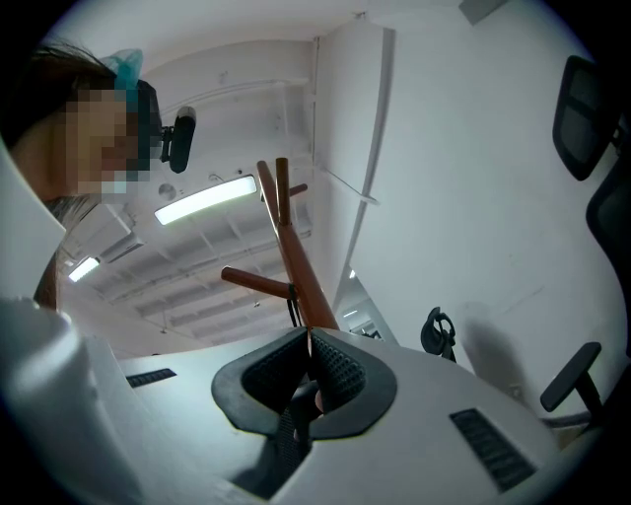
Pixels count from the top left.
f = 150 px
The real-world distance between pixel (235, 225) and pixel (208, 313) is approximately 3.25 m.
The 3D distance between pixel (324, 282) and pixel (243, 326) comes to 3.94 m.
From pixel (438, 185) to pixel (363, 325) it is 4.54 m.
